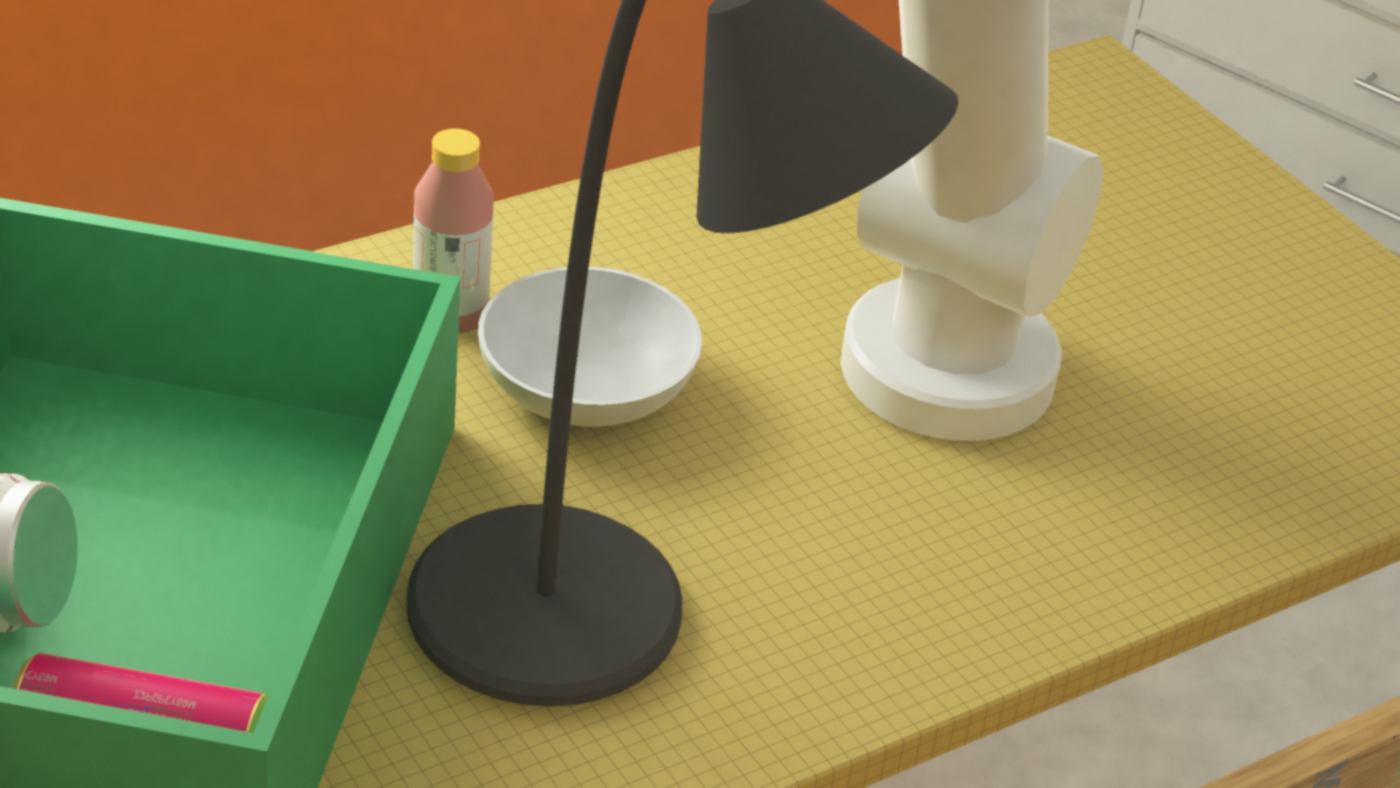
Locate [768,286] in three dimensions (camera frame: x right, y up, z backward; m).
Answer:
(0.048, 0.075, -1.764)

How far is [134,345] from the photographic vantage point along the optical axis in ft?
5.268

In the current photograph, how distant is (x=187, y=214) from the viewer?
79.20 inches

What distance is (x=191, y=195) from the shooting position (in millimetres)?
2003

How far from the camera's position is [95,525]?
1.514 meters

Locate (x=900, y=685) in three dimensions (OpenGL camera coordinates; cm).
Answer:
(11.7, -16.9, -147.4)

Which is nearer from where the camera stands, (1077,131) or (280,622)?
(280,622)

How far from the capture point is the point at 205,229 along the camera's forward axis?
2.030 m

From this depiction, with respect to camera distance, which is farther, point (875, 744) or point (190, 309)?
point (190, 309)

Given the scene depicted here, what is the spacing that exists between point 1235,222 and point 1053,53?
248 millimetres

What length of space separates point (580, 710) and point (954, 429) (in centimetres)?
34.6

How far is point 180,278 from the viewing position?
5.137 ft

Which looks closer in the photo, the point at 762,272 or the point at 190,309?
the point at 190,309

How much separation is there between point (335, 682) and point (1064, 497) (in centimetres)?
50.3

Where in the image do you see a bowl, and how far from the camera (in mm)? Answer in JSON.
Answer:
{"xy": [616, 344], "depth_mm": 1687}

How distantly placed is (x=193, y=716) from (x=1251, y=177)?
3.167 ft

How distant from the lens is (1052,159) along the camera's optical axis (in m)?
1.563

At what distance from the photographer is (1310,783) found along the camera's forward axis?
1.256 meters
